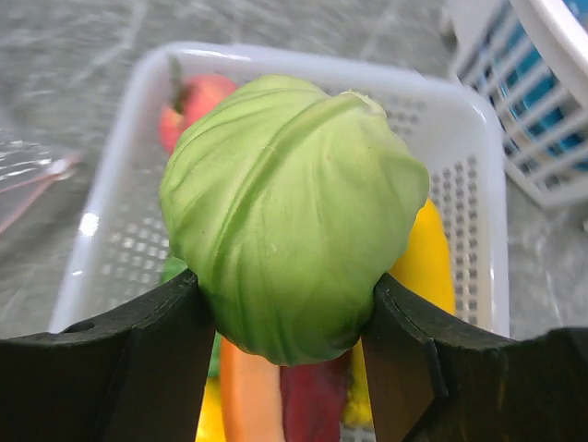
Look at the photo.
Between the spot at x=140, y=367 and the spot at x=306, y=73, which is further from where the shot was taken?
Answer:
spot at x=306, y=73
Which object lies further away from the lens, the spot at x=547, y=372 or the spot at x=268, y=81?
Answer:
spot at x=268, y=81
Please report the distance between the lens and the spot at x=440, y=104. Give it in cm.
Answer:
26.3
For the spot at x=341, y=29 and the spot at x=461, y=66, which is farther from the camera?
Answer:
spot at x=341, y=29
